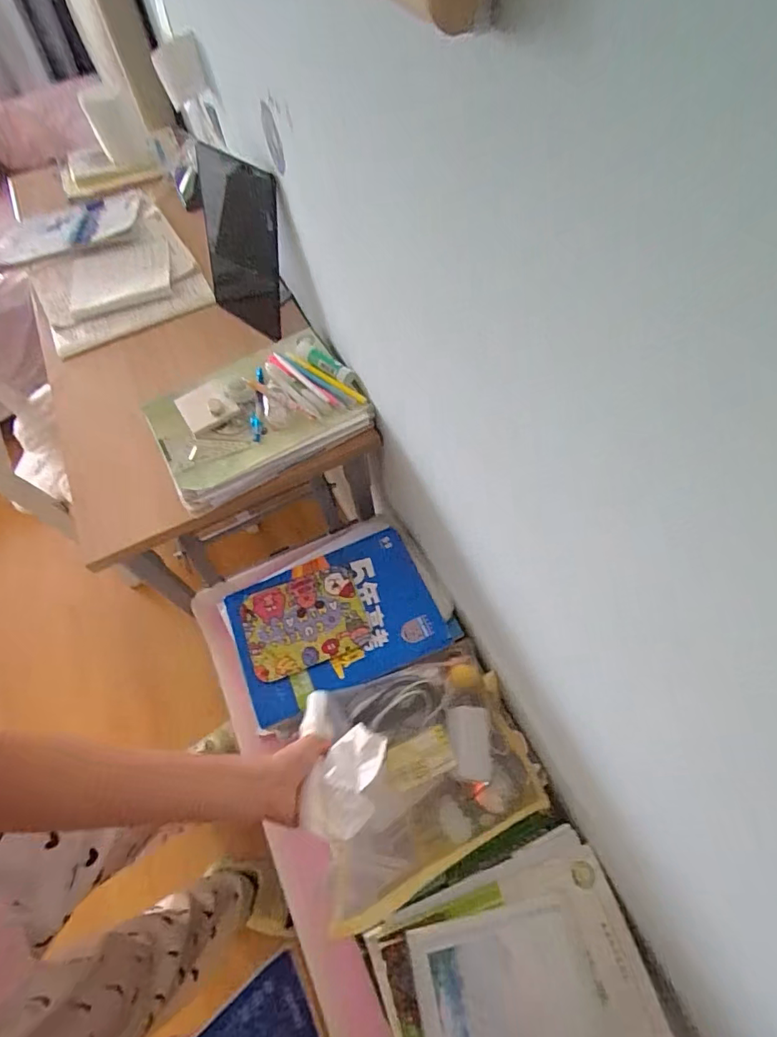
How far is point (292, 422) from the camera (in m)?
0.74
